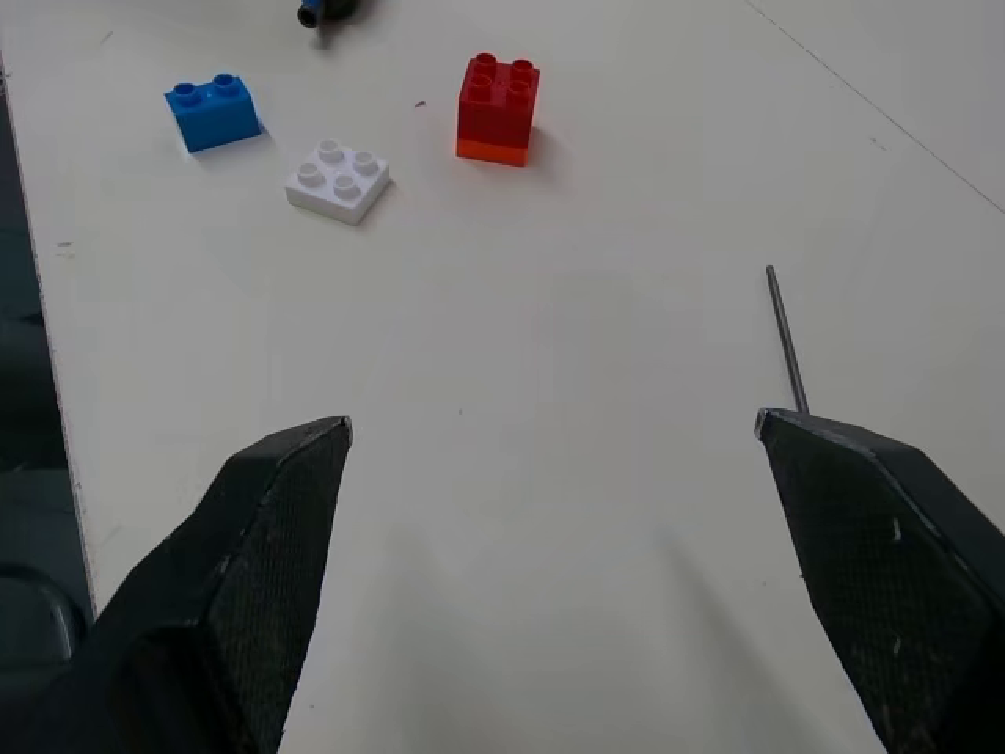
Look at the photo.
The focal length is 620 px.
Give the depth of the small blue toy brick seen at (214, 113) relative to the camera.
Around 25.8 centimetres.
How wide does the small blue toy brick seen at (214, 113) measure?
Just about 3.0 centimetres.
